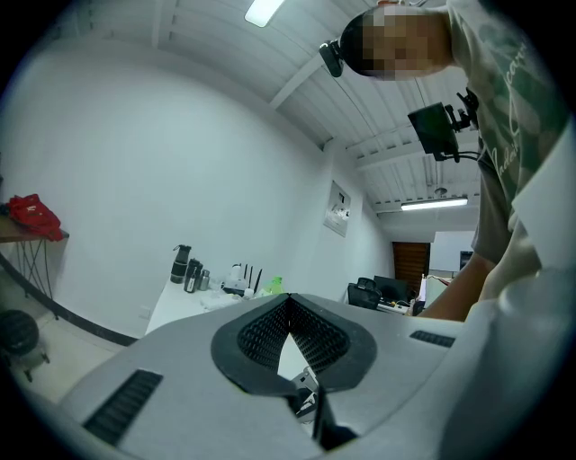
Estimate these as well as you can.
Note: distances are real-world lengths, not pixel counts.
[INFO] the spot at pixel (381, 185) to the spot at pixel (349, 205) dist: 1.36 metres
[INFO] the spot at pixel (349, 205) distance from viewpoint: 1.80 metres
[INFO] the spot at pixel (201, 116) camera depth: 0.88 metres
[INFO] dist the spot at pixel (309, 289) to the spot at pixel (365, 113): 2.22 metres
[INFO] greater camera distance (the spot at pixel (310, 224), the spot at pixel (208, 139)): the spot at pixel (310, 224)
